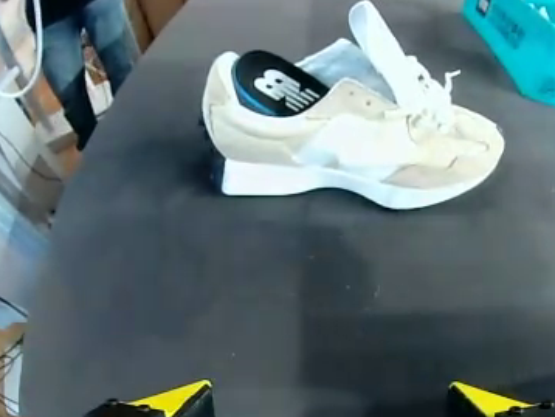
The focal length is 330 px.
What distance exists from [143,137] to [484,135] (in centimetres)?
38.4

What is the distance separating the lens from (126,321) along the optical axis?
0.839ft

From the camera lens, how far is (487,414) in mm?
62

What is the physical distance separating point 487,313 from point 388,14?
23.30 inches

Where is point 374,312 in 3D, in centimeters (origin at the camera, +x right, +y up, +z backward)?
(7.6, -8.1, -23.9)

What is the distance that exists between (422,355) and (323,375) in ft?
0.264

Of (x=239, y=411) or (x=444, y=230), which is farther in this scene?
(x=444, y=230)

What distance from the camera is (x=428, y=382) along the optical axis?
203mm

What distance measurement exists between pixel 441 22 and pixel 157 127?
0.581 metres

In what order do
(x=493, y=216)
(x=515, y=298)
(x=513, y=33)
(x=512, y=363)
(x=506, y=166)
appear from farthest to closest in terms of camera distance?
(x=513, y=33) > (x=506, y=166) > (x=493, y=216) > (x=515, y=298) > (x=512, y=363)

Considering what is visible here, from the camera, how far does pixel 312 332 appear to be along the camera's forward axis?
236 millimetres

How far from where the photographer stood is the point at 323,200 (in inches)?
11.93

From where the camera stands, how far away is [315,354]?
0.226 meters

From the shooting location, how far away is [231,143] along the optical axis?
0.256m

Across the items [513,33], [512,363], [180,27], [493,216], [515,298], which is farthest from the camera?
[180,27]

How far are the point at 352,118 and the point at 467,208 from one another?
15.6cm

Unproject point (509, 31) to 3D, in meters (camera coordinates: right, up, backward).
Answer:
(0.383, 0.346, -0.412)

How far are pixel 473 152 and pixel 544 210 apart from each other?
0.432 feet

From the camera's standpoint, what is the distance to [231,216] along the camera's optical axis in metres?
0.303

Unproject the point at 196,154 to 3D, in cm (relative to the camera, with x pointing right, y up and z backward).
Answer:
(-9.1, 6.2, -35.5)

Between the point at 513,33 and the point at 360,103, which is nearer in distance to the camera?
the point at 360,103

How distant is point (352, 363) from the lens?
0.219m

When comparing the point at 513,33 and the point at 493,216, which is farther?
the point at 513,33
